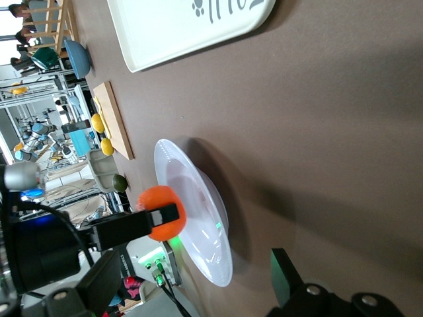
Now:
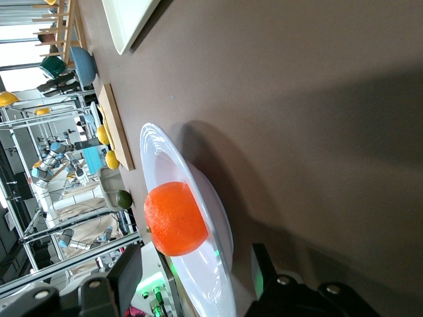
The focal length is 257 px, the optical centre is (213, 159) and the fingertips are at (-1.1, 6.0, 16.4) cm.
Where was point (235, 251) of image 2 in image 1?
[230, 230]
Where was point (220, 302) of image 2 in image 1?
[220, 263]
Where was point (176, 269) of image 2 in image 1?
[180, 238]
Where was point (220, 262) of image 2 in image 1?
[220, 233]
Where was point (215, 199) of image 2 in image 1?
[216, 193]
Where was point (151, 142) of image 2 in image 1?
[165, 152]
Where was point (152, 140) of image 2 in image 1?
[167, 151]
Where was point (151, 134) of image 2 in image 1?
[167, 147]
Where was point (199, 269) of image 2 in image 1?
[201, 241]
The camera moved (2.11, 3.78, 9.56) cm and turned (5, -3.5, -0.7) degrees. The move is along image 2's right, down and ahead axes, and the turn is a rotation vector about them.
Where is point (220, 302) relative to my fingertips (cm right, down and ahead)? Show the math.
Match in image 1: (220, 263)
Lens distortion: small
Corrected for the turn = (220, 263) rotated by (-5, 3.5, 0.7) degrees = (235, 291)
Parallax in x = 235 - 220 = 15 px
Pixels from centre = 235 - 213 = 22 px
Depth = (focal length * move right - pixels from centre * move ahead) / parallax = (257 * 2.11 - 22 * 9.56) / 15 = (542.27 - 210.32) / 15 = 331.95 / 15 = 22.1 cm
Right of the camera = (x - centre x) * depth / focal length = (220 - 213) * 22.1 / 257 = 0.6 cm
Down from the camera = (y - centre y) * depth / focal length = (302 - 159) * 22.1 / 257 = 12.3 cm
Offset = (right, down, depth) - fingertips = (0.6, 12.3, 22.1) - (-1.1, 6.0, 16.4) = (1.7, 6.3, 5.7) cm
Would closing now pinch that exact spot? no
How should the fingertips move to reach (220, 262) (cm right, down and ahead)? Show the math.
Match in image 1: (220, 233)
Lens distortion: small, but there's too little parallax to triangulate reliably
Depth by eye: about 16.6 cm
Right of the camera = (x - centre x) * depth / focal length = (220 - 213) * 16.6 / 257 = 0.5 cm
Down from the camera = (y - centre y) * depth / focal length = (262 - 159) * 16.6 / 257 = 6.7 cm
Offset = (right, down, depth) - fingertips = (0.5, 6.7, 16.6) - (-1.1, 6.0, 16.4) = (1.6, 0.7, 0.2) cm
Would closing now pinch that exact spot? yes
